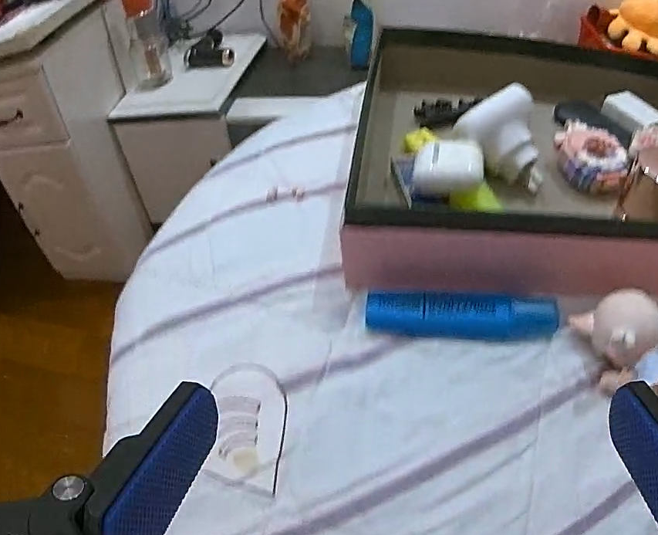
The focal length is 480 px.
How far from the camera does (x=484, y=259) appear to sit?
0.780 ft

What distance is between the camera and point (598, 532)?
163 mm

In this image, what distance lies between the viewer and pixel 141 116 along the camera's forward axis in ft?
3.23

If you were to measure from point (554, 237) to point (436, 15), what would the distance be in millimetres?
1072

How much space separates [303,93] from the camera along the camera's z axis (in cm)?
102.7

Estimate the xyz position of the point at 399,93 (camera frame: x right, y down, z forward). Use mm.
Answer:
(59, -154, 399)

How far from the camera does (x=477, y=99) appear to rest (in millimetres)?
363

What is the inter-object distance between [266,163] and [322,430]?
20.5 centimetres

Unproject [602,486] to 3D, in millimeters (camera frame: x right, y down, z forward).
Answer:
(122, 105, 177)

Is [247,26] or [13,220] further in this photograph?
[13,220]

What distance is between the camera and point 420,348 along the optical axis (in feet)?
0.78

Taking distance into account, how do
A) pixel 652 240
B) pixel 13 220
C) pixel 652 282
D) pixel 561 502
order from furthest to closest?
pixel 13 220
pixel 652 282
pixel 652 240
pixel 561 502

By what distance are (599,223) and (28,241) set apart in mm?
1673

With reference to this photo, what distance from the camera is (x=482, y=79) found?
1.262 feet

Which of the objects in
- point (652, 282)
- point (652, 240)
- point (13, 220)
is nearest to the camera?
point (652, 240)

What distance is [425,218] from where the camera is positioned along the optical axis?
0.23 metres

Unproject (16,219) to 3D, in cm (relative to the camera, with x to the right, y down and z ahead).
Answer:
(-116.8, -15.8, 147.8)

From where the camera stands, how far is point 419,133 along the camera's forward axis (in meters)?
0.34

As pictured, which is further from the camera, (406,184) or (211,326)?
(406,184)

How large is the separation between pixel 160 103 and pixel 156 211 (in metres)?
0.33

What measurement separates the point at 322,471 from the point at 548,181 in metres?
0.25

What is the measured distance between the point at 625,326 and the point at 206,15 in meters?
1.29

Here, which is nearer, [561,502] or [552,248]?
[561,502]
